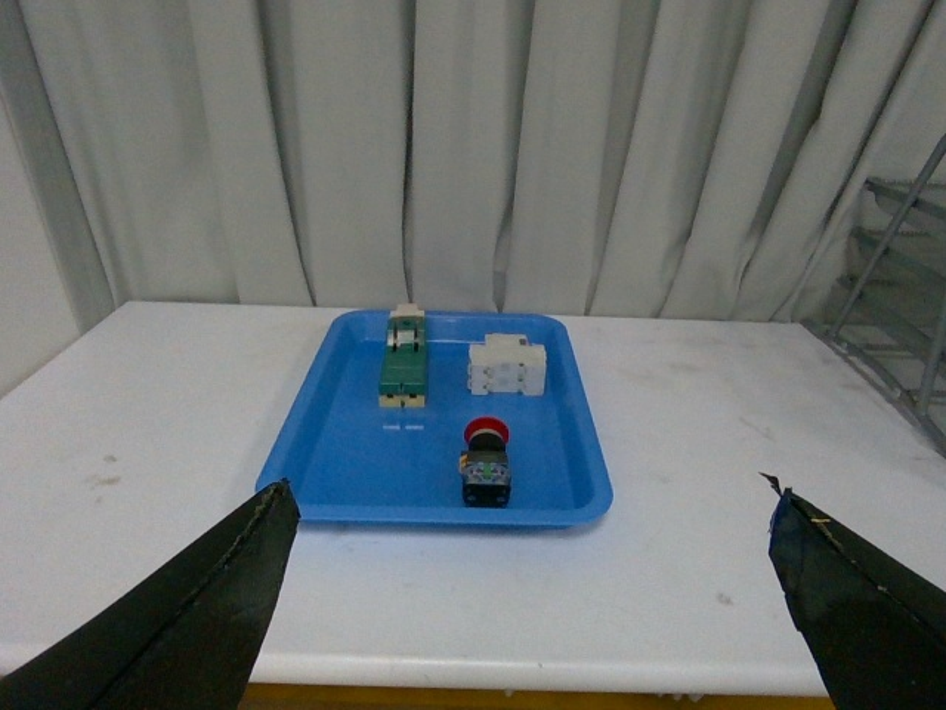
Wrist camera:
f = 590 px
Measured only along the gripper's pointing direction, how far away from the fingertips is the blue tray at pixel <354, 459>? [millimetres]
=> The forward offset of the blue tray at pixel <354, 459> from the gripper's fingertips along the tool axis is 318 millimetres.
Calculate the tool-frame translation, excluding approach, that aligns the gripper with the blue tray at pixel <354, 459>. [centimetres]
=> Aligning the claw with the blue tray at pixel <354, 459> in the tool frame takes 10.9 centimetres to the left and 25.3 centimetres down.
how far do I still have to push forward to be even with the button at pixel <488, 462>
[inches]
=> The forward offset of the button at pixel <488, 462> from the gripper's fingertips along the tool axis is 11.0 inches.
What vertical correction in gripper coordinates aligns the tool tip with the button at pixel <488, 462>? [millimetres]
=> The up/down offset of the button at pixel <488, 462> from the tool axis, in gripper coordinates, is 224 millimetres down.
